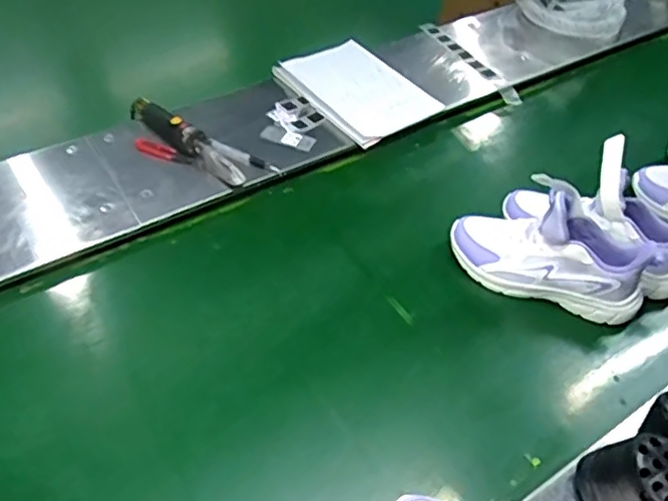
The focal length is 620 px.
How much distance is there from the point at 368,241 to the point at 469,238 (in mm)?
146

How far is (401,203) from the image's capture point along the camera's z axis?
3.220ft

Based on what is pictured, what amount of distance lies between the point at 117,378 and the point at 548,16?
1.108 m

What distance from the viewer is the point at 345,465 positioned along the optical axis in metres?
0.673

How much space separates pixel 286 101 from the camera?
107.2cm

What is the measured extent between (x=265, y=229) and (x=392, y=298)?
0.212 metres

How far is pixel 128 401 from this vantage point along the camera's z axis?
696 millimetres

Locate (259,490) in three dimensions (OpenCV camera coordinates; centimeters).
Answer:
(-7.8, 24.9, 64.4)

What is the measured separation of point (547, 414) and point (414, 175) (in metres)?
0.450

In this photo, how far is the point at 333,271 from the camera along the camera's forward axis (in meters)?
0.856

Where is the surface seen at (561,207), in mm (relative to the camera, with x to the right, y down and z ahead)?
(288, -54, 786)

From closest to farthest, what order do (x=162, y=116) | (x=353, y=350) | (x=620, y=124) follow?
(x=353, y=350), (x=162, y=116), (x=620, y=124)

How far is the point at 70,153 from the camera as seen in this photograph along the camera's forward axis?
94.3 cm

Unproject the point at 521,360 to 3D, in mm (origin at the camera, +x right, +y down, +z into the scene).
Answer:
(245, 144, 812)

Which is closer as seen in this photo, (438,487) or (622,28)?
(438,487)

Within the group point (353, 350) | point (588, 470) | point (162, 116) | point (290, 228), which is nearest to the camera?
point (588, 470)

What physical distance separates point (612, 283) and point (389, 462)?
0.359 metres

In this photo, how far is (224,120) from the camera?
105.8 cm

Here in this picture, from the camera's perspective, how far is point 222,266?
2.751ft

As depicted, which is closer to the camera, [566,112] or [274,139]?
[274,139]

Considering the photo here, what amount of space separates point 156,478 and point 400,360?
31.1 cm

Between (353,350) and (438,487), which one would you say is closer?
(438,487)

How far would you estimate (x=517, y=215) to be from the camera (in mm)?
899
